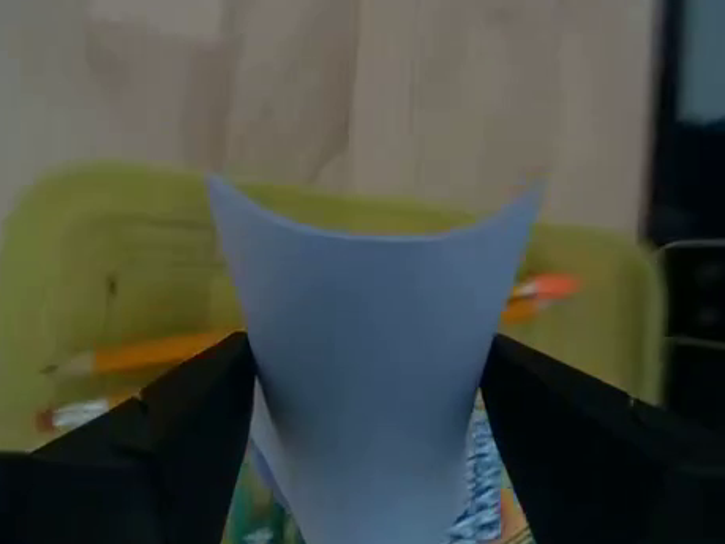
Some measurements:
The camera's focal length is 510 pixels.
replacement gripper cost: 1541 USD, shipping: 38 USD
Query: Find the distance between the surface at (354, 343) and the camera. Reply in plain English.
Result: The z-distance from the camera to the surface at (354, 343) is 0.078 metres.
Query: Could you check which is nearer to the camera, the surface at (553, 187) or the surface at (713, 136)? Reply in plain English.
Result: Comparing how far the surface at (553, 187) and the surface at (713, 136) are from the camera, the nearer is the surface at (553, 187).
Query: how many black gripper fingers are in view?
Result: There are two black gripper fingers in view.
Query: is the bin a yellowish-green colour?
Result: Yes, the bin is yellowish-green.
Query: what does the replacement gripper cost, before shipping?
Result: The replacement gripper costs 1541 USD.
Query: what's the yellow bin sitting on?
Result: a light wood-look surface
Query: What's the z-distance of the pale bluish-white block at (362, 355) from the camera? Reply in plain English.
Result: The image puts the pale bluish-white block at (362, 355) at a depth of 0.079 metres.
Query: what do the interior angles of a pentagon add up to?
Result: The interior angles of a pentagon add up to 540 degrees.
